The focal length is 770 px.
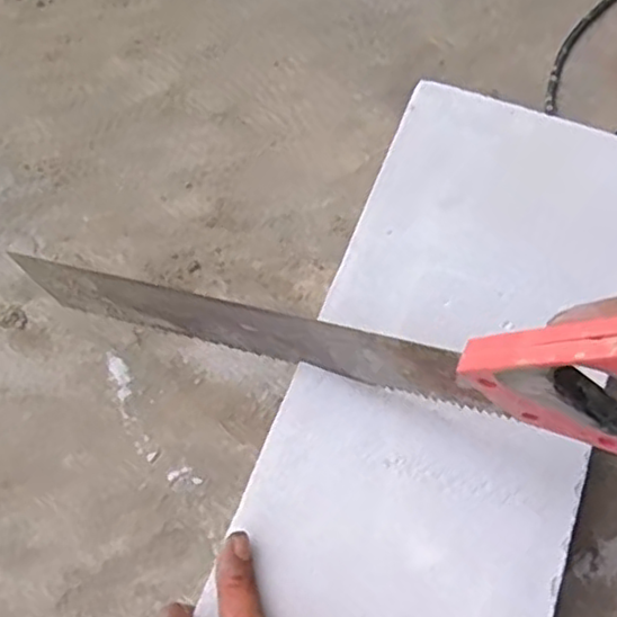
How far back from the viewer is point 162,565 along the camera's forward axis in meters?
0.547

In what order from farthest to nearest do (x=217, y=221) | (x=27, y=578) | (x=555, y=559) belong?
(x=217, y=221) > (x=27, y=578) > (x=555, y=559)

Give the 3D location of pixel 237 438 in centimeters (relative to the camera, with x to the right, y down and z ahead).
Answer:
(-5.6, 10.2, 59.6)

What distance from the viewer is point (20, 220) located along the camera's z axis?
0.693m

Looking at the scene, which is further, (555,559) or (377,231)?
(377,231)

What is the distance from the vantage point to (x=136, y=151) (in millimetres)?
735

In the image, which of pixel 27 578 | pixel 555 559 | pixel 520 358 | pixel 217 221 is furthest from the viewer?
pixel 217 221

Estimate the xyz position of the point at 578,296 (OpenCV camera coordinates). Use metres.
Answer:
(0.188, -0.008, 0.530)

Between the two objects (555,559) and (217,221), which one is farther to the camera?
(217,221)

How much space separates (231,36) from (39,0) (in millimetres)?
203

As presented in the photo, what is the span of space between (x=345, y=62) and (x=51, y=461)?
476mm

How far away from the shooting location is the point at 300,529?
452mm

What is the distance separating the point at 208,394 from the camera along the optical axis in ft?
2.018

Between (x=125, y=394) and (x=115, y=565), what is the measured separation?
0.433 ft

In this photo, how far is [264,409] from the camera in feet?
2.005

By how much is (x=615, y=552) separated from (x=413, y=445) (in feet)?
0.632

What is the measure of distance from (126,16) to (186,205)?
24.2 centimetres

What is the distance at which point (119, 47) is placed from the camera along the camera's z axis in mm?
791

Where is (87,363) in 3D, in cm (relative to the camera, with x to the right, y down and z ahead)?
(-17.7, 4.4, 61.6)

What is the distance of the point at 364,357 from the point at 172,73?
43.8 cm

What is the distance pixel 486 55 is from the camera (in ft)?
2.600

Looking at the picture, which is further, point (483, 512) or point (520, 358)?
point (483, 512)

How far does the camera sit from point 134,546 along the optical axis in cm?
55.2
